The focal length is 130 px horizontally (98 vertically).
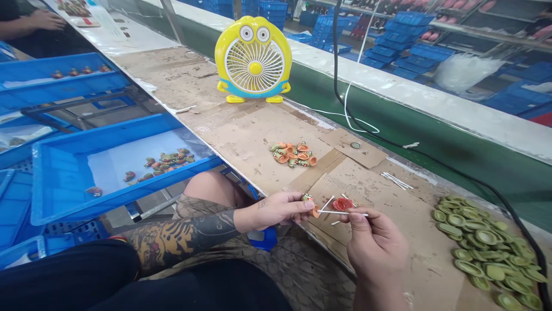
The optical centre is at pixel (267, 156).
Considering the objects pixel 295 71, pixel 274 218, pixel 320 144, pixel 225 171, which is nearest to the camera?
pixel 274 218

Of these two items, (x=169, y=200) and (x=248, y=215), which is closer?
(x=248, y=215)

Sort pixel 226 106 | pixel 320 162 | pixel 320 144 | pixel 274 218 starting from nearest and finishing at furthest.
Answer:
pixel 274 218, pixel 320 162, pixel 320 144, pixel 226 106

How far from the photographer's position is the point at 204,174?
0.46 meters

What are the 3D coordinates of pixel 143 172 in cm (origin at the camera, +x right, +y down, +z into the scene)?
(-54.0, 9.1, 58.7)

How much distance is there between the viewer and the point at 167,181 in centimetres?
52.4

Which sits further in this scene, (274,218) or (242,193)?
(242,193)

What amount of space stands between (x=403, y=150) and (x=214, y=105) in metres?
0.72

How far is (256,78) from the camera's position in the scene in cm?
45.3

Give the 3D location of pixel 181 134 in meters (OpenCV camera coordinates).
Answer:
(-0.454, -0.157, 0.716)

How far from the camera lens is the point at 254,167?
37.9cm

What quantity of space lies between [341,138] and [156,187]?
740 millimetres

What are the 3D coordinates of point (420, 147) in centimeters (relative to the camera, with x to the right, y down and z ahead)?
(55.5, -4.5, 48.8)

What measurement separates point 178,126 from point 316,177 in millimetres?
773

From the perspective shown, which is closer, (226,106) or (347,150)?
(347,150)

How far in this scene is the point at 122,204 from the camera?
519 mm

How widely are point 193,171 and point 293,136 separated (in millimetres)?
432

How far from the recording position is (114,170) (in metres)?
0.59

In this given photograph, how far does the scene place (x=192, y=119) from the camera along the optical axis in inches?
18.59

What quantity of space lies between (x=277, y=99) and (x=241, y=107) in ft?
0.51

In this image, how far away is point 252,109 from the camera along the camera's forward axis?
1.701ft

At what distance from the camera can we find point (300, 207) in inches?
8.91

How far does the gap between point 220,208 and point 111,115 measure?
196.4cm
